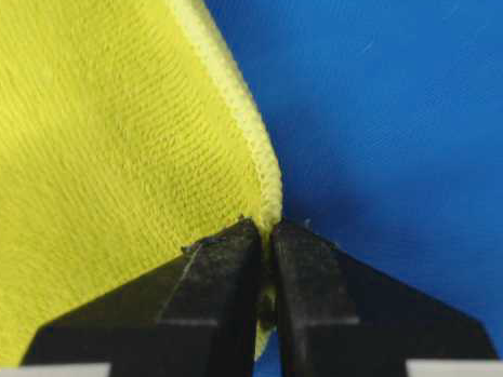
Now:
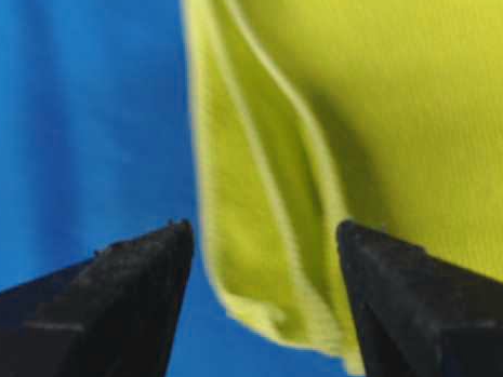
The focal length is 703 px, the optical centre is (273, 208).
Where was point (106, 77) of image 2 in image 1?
out of view
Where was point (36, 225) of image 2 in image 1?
out of view
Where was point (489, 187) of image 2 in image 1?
out of view
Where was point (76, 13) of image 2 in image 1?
out of view
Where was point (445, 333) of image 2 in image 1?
on the gripper
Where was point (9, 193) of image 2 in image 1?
out of view
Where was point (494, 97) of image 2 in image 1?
out of view
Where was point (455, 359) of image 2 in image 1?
on the gripper
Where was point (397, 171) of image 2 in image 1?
out of view
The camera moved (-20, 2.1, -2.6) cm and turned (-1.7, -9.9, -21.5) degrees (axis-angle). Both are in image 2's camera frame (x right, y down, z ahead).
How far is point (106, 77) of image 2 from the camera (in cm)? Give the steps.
Same point in image 1: out of view, so can't triangulate
Depth by eye ≈ 25.7 cm
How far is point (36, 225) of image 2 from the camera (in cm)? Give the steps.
Same point in image 1: out of view, so can't triangulate
Depth by eye ≈ 25.4 cm
